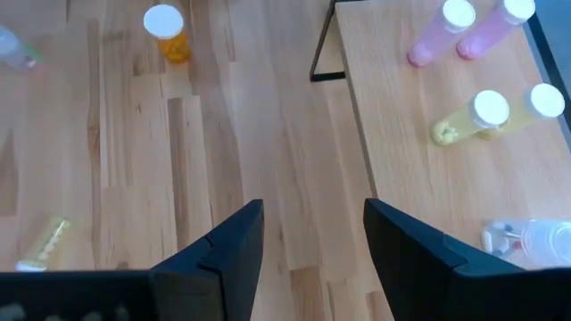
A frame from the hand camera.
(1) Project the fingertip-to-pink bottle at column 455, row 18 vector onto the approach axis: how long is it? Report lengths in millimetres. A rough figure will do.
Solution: 147 millimeters
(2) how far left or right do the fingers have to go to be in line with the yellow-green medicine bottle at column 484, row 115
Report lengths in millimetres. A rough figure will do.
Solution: right by 125 millimeters
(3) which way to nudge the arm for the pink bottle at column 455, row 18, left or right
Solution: right
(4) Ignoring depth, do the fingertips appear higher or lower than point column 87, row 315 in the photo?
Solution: higher
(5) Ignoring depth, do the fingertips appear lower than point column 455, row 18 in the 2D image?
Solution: yes
